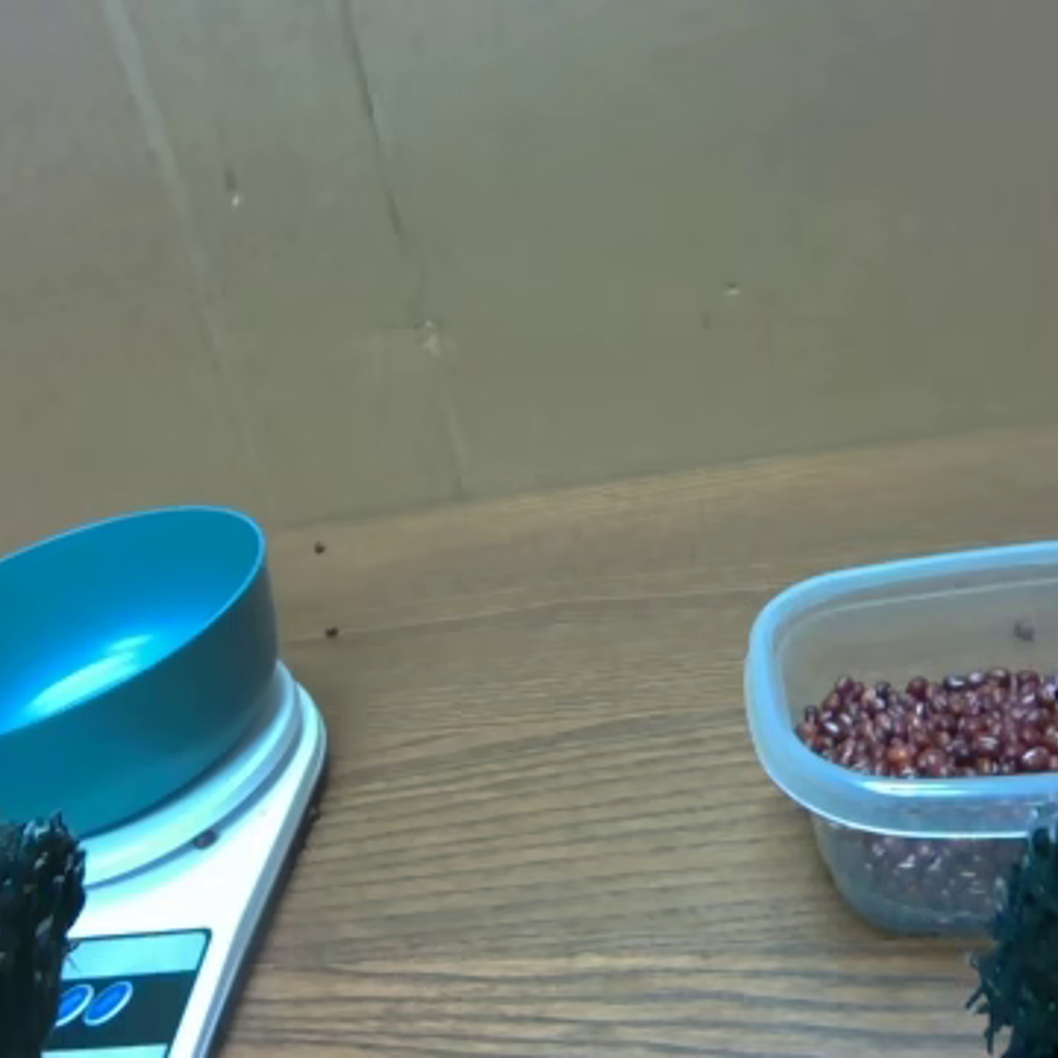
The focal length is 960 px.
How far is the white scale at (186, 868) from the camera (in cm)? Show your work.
Actual size ≈ 6.7 cm
Opposite edges: (101, 834), (269, 906)
Size in the image = √((269 - 101)² + (906 - 834)²) = 183 px
Distance = focal length · actual size / size in the image = 960 · 6.7 / 183 = 35.1 cm
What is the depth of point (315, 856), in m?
0.368
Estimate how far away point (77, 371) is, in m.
0.641
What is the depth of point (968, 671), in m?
0.338
